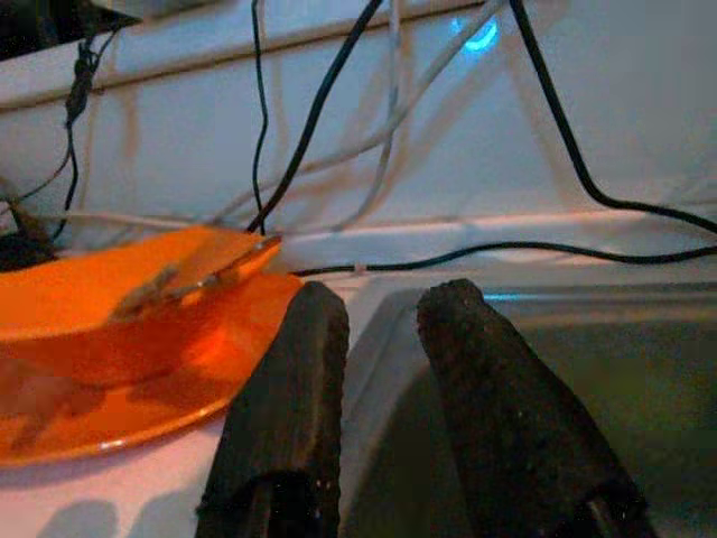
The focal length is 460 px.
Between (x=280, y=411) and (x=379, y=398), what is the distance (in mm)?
168

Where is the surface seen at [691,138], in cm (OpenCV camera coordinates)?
(22.6, -8.6, 30.4)

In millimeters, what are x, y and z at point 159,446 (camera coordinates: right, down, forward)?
(-92, 83, 205)

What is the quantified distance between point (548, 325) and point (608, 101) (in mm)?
163

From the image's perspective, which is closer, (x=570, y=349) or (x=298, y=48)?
(x=570, y=349)

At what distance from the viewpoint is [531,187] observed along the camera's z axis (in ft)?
1.144

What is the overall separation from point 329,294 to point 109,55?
41.3 cm

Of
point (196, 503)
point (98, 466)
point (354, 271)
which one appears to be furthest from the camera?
point (354, 271)

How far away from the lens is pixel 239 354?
0.916ft

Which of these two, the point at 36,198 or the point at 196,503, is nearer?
the point at 196,503

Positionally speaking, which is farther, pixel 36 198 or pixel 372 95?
pixel 36 198

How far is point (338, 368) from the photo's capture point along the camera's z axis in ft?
0.259

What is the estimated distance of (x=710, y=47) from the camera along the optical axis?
0.927ft

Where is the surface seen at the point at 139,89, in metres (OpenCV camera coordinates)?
(-0.203, -0.162, 0.411)

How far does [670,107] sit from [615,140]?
0.121 feet

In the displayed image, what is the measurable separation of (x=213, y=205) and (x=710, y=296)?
1.290ft

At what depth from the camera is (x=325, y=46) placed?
0.346 metres

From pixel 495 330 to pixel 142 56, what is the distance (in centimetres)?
42.2

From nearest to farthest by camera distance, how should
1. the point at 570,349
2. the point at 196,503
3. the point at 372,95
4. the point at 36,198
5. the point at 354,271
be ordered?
the point at 196,503
the point at 570,349
the point at 372,95
the point at 354,271
the point at 36,198

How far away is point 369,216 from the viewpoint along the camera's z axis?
1.311 feet

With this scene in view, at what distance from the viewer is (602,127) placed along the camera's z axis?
1.034 ft

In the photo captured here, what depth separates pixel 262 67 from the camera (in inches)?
14.44

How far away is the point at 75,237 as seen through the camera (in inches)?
19.38
